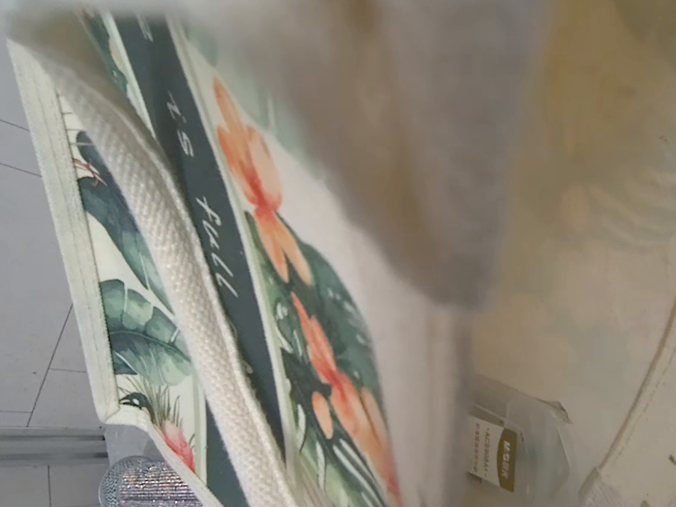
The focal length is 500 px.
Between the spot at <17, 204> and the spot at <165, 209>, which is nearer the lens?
spot at <165, 209>
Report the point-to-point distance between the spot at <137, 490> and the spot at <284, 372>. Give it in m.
0.366
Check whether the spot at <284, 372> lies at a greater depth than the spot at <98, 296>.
no
